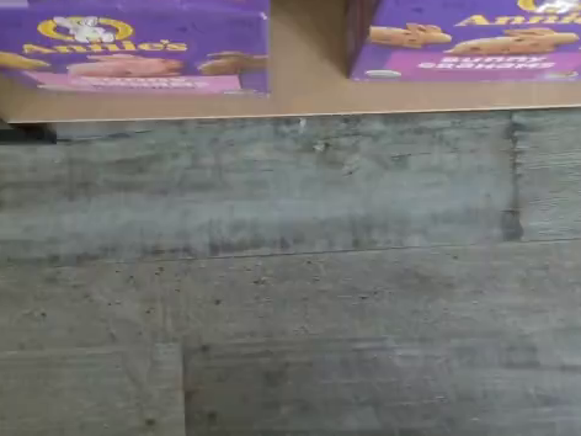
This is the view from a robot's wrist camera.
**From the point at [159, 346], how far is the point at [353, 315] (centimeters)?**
13.7

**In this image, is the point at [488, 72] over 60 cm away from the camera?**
No.

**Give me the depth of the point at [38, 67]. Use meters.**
0.346

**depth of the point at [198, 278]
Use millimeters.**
518

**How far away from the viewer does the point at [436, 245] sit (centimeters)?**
51.8

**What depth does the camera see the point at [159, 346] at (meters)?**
0.517

